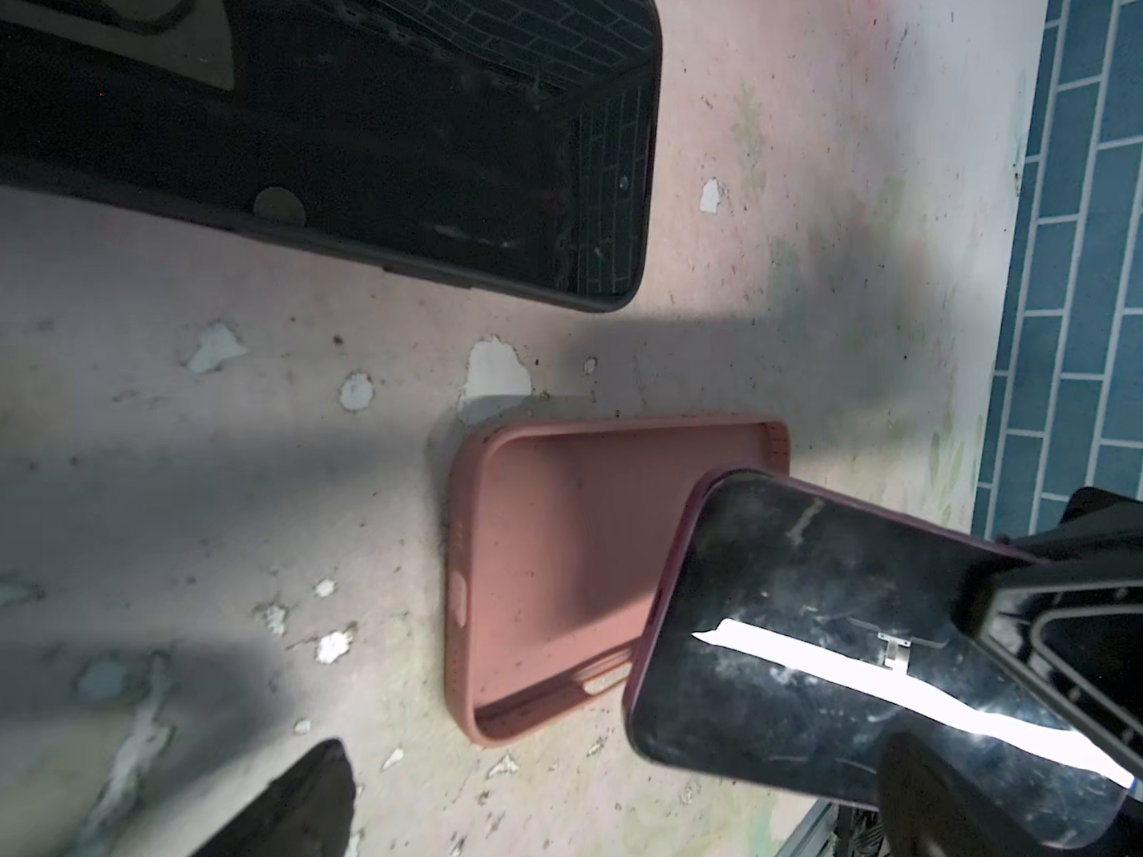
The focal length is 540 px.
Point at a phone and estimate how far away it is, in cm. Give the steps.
Position in the image: (805, 652)
Edges: (862, 808), (925, 522)
Size in the image = √((925 - 862)² + (808 - 522)²) = 293 px
True size ≈ 7.1 cm
Depth = focal length × true size / size in the image = 540 × 7.1 / 293 = 13.1 cm
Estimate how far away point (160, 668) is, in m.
0.09
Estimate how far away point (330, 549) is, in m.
0.11
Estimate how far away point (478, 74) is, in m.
0.11
